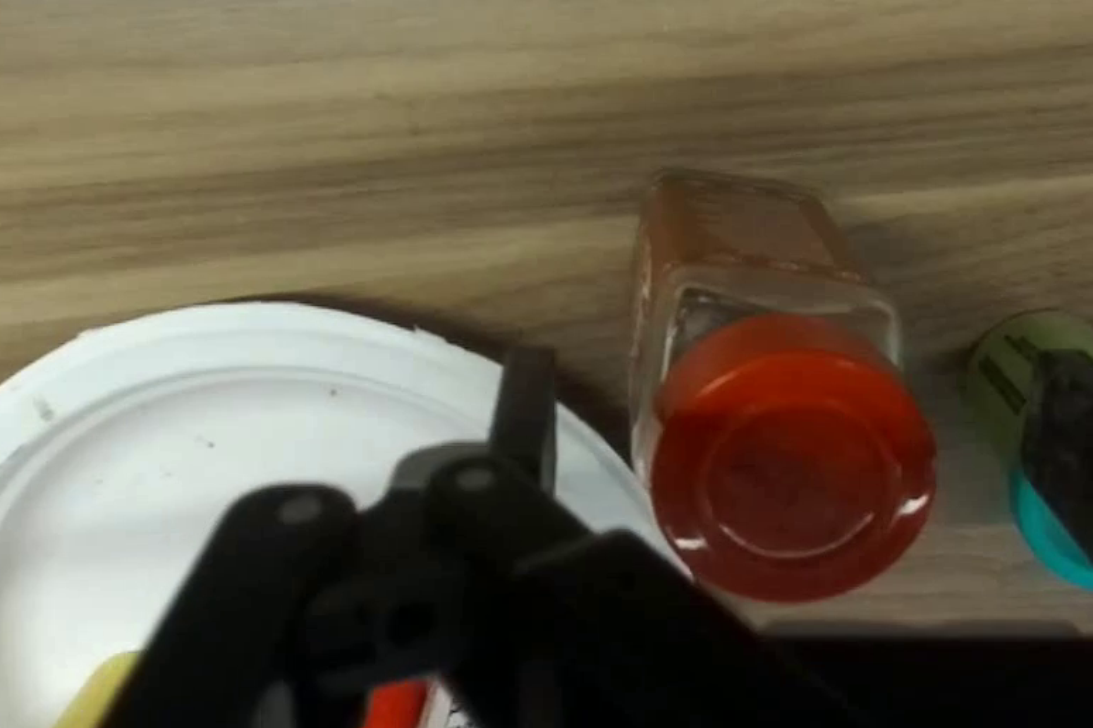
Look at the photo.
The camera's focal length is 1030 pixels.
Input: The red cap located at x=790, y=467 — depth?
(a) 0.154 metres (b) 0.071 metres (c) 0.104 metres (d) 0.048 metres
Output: (a) 0.154 metres
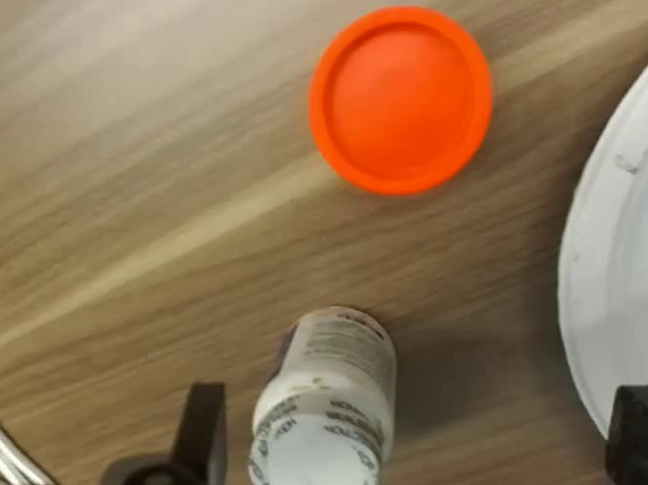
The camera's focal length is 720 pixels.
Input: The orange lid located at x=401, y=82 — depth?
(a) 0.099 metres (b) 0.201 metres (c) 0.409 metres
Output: (b) 0.201 metres
